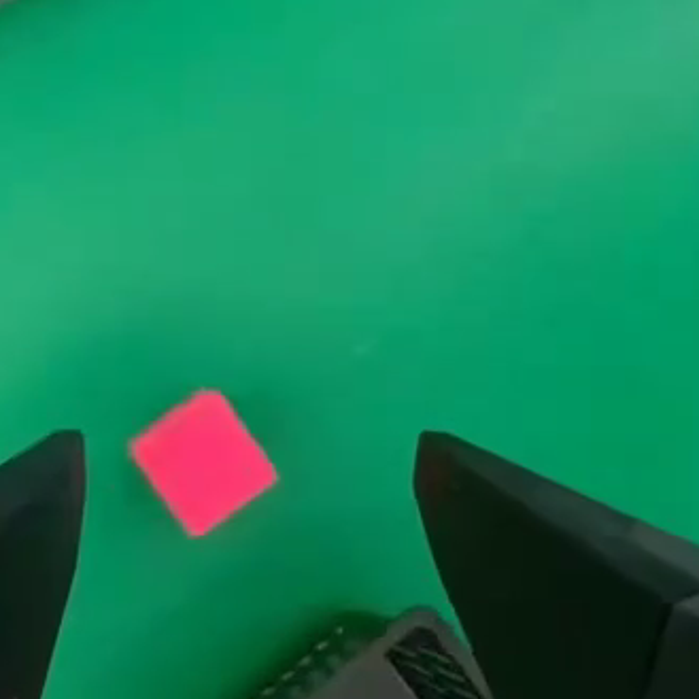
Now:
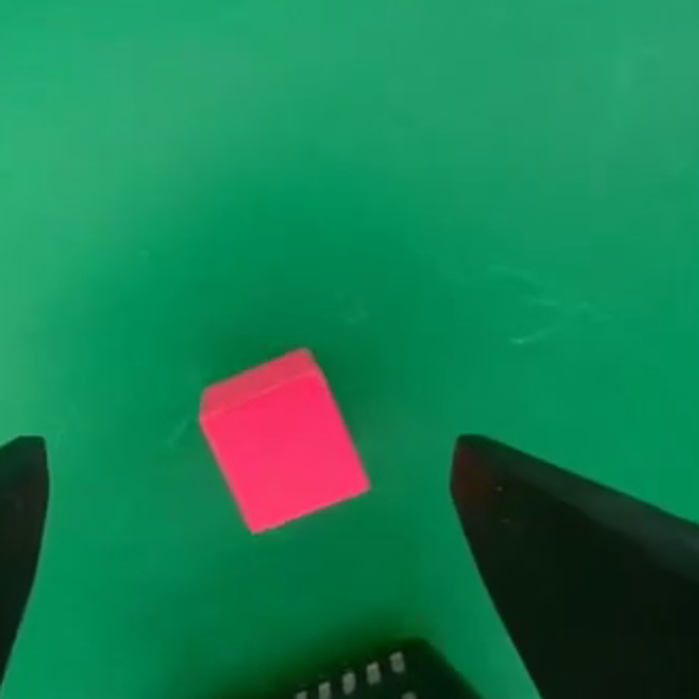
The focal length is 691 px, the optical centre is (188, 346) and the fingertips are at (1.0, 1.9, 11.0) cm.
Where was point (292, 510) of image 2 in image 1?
[222, 509]
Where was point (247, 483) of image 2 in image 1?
[180, 494]
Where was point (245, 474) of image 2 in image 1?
[180, 488]
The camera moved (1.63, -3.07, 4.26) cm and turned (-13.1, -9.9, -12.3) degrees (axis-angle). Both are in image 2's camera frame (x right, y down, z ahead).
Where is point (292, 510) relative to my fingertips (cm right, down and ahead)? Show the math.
In image 1: (222, 509)
Lens distortion: small
With the camera's turn undone = (222, 509) rotated by (13.1, 9.9, 12.3) degrees = (322, 367)
Parallax in y = 367 − 510 = -143 px
Pixels from centre = 367 − 346 = 21 px
Depth = (focal length × move down − pixels from centre × move ahead) ÷ parallax = (691 × (-3.07) − 21 × 4.26) ÷ (-143) = (-2121.37 − 89.46) ÷ (-143) = -2210.83 ÷ (-143) = 15.5 cm
Right of the camera = (x − centre x) × depth ÷ focal length = (292 − 188) × 15.5 ÷ 691 = 2.3 cm
Down from the camera = (y − centre y) × depth ÷ focal length = (510 − 346) × 15.5 ÷ 691 = 3.7 cm
From the fingertips = (right, down, depth) − fingertips = (2.3, 3.7, 15.5) − (1.0, 1.9, 11.0) = (1.3, 1.8, 4.5) cm
Between the fingers? no
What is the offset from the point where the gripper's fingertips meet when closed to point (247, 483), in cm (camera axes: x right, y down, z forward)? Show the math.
In image 1: (180, 494)
Lens distortion: small
With the camera's turn undone = (180, 494) rotated by (13.1, 9.9, 12.3) degrees = (284, 343)
Parallax in y = 343 − 483 = -140 px
Pixels from centre = 343 − 346 = -3 px
Depth = (focal length × move down − pixels from centre × move ahead) ÷ parallax = (691 × (-3.07) − (-3) × 4.26) ÷ (-140) = (-2121.37 − (-12.78)) ÷ (-140) = -2108.59 ÷ (-140) = 15.1 cm
Right of the camera = (x − centre x) × depth ÷ focal length = (247 − 188) × 15.1 ÷ 691 = 1.3 cm
Down from the camera = (y − centre y) × depth ÷ focal length = (483 − 346) × 15.1 ÷ 691 = 3.0 cm
From the fingertips = (right, down, depth) − fingertips = (1.3, 3.0, 15.1) − (1.0, 1.9, 11.0) = (0.3, 1.1, 4.1) cm
Between the fingers? no
